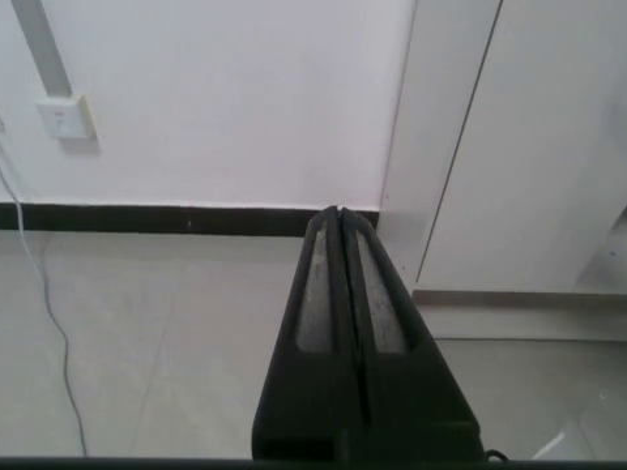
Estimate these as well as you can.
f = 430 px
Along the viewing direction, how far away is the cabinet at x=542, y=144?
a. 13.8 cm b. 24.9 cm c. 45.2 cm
c

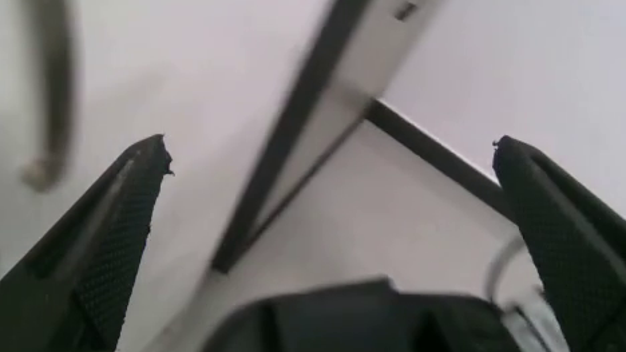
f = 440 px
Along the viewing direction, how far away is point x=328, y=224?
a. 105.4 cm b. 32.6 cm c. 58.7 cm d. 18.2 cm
a

